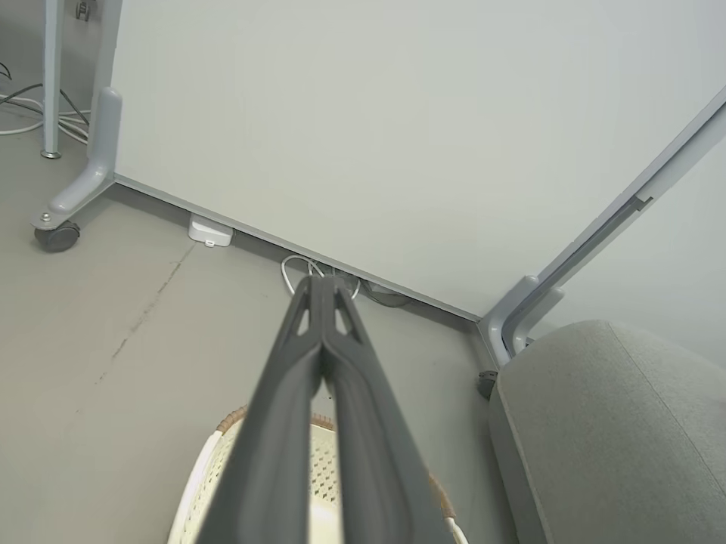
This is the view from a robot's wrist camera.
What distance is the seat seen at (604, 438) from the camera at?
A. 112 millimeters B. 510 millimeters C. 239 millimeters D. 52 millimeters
B.
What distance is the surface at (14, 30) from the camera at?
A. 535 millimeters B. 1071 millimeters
B.
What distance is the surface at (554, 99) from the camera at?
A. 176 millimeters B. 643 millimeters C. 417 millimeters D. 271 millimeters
B.
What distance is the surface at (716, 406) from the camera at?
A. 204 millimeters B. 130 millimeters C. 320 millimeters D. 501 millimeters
D.
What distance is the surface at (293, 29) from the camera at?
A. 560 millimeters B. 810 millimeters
A.
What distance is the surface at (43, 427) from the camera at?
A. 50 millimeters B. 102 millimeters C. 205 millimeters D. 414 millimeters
D.
